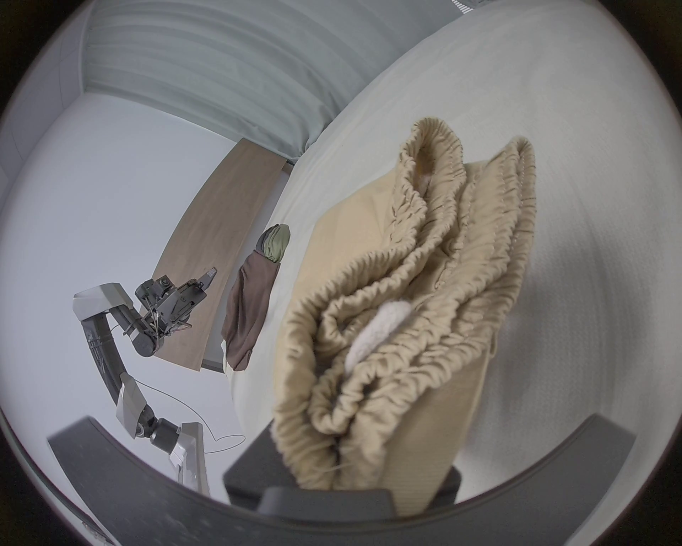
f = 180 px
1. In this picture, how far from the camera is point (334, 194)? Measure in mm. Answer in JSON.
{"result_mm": 335}
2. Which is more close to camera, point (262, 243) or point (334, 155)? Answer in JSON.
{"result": "point (334, 155)"}
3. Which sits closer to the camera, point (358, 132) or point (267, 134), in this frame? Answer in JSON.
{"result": "point (358, 132)"}
